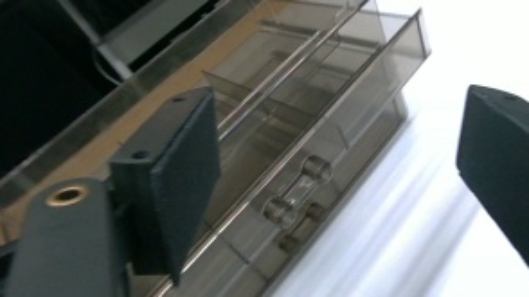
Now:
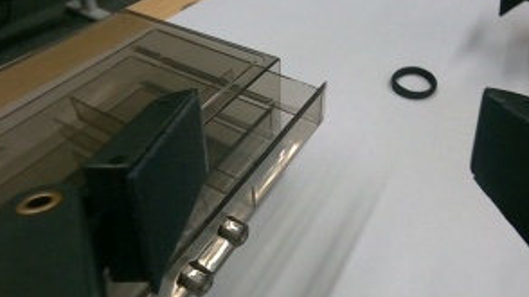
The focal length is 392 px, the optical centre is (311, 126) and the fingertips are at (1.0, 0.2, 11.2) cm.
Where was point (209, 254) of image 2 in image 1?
[295, 191]
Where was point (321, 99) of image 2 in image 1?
[418, 30]
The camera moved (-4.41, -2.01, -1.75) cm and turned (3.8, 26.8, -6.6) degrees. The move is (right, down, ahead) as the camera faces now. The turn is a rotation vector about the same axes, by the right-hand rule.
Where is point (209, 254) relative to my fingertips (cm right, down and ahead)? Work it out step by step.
Match in image 1: (295, 191)
Lens distortion: small
Without the rotation = (295, 191) rotated by (-3.8, -26.8, 6.6) degrees = (80, 216)
Shift in x = 80 − 209 = -129 px
Pixels from centre = 80 − 311 = -231 px
Depth = (focal length × move right − pixels from centre × move ahead) ÷ shift = (392 × (-4.41) − (-231) × (-1.75)) ÷ (-129) = (-1728.72 − 404.25) ÷ (-129) = -2132.97 ÷ (-129) = 16.5 cm
Right of the camera = (x − centre x) × depth ÷ focal length = (209 − 311) × 16.5 ÷ 392 = -4.3 cm
Down from the camera = (y − centre y) × depth ÷ focal length = (254 − 126) × 16.5 ÷ 392 = 5.4 cm
Offset = (right, down, depth) − fingertips = (-4.3, 5.4, 16.5) − (1.0, 0.2, 11.2) = (-5.3, 5.2, 5.3) cm
If I closed now, would that point be between the fingertips? no
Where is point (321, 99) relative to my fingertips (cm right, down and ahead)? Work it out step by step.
Match in image 1: (418, 30)
Lens distortion: small
Without the rotation = (418, 30) rotated by (-3.8, -26.8, 6.6) degrees = (240, 61)
Shift in x = 240 − 321 = -81 px
Pixels from centre = 240 − 311 = -71 px
Depth = (focal length × move right − pixels from centre × move ahead) ÷ shift = (392 × (-4.41) − (-71) × (-1.75)) ÷ (-81) = (-1728.72 − 124.25) ÷ (-81) = -1852.97 ÷ (-81) = 22.9 cm
Right of the camera = (x − centre x) × depth ÷ focal length = (321 − 311) × 22.9 ÷ 392 = 0.6 cm
Down from the camera = (y − centre y) × depth ÷ focal length = (99 − 126) × 22.9 ÷ 392 = -1.6 cm
Offset = (right, down, depth) − fingertips = (0.6, -1.6, 22.9) − (1.0, 0.2, 11.2) = (-0.4, -1.8, 11.7) cm
If I closed now, would that point be between the fingertips? no
